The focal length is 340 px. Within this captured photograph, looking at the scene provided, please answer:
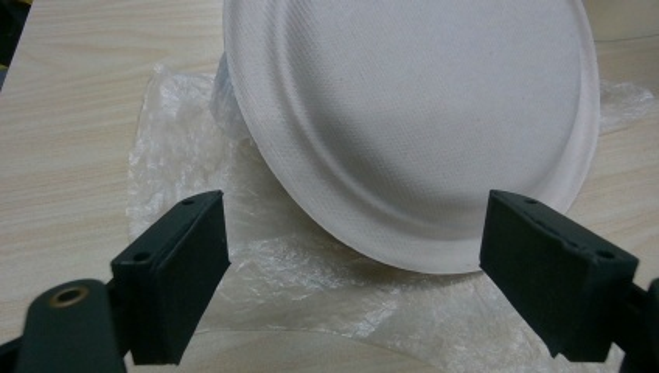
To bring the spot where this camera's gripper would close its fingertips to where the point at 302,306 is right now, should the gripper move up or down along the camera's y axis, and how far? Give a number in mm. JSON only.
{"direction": "down", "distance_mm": 39}

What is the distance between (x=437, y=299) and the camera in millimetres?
129

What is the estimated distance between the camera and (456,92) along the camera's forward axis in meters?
0.128

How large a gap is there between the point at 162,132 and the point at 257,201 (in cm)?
6.2

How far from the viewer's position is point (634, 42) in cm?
22.3

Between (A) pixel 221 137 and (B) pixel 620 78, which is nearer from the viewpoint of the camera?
(A) pixel 221 137

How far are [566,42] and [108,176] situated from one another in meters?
0.218

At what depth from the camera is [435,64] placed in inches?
5.02

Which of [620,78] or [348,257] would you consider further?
[620,78]

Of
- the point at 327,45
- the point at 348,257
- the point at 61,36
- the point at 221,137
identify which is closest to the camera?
the point at 327,45

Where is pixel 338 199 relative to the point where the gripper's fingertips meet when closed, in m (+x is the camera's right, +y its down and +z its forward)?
(-0.007, -0.002, 0.008)

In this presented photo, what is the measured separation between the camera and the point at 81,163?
0.154m

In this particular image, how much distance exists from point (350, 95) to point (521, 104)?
0.075 metres

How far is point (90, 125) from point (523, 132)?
7.91 inches

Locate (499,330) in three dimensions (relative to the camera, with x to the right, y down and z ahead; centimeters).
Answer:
(6.3, 5.3, 12.3)

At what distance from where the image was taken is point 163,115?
17.1 cm

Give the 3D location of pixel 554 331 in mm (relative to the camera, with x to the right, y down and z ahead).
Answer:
(47, 30, 69)

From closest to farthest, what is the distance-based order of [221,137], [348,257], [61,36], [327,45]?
[327,45] → [348,257] → [221,137] → [61,36]

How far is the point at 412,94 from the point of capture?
4.85 inches

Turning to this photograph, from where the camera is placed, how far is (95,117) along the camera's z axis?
0.556 feet

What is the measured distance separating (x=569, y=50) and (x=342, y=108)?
0.118m

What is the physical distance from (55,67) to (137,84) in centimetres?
5.0

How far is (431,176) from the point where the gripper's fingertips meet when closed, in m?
0.031

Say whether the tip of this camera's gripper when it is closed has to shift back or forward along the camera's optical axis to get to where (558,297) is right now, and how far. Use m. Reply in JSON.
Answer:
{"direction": "back", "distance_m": 0.045}

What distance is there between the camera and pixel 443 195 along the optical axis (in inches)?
4.95

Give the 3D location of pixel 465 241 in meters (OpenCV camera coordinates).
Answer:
(0.056, 0.023, 0.137)

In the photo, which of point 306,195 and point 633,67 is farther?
point 633,67
